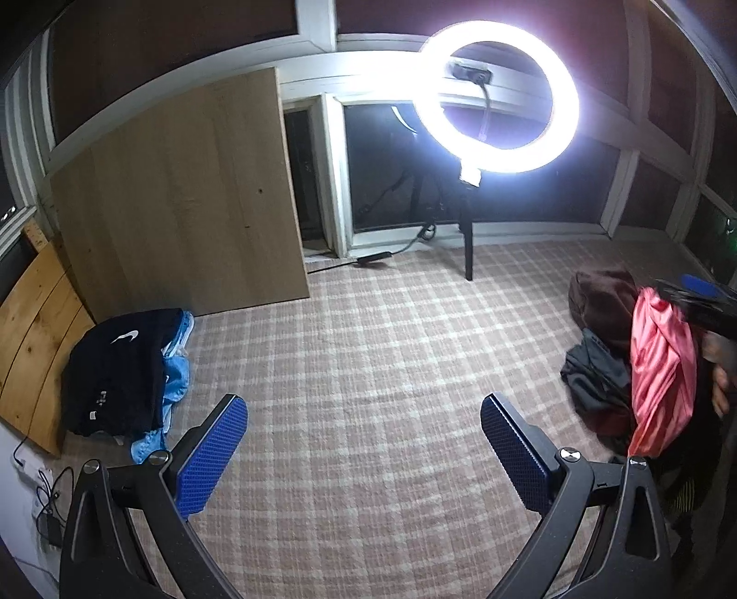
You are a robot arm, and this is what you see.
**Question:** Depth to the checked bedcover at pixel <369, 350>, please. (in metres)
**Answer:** 0.422 m

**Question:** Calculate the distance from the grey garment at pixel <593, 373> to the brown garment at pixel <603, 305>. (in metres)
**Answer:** 0.098 m

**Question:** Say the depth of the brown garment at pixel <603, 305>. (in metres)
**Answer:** 0.307 m

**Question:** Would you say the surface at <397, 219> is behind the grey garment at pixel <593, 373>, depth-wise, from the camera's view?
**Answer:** Yes

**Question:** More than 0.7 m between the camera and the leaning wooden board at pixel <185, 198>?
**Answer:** No

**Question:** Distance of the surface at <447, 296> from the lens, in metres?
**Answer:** 0.494 m

